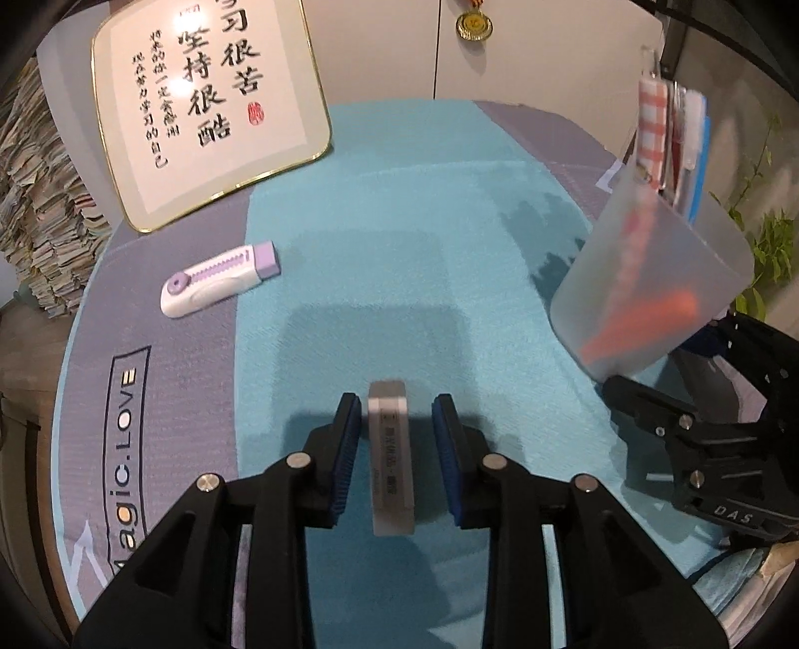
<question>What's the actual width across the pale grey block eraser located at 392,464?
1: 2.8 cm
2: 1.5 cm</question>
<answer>2</answer>
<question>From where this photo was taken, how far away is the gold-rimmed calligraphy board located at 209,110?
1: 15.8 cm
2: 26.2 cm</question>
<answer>1</answer>
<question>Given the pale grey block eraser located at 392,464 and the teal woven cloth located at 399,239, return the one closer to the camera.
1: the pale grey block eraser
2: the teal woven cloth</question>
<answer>1</answer>
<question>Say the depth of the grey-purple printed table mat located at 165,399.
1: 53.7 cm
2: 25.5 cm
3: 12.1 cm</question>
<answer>3</answer>
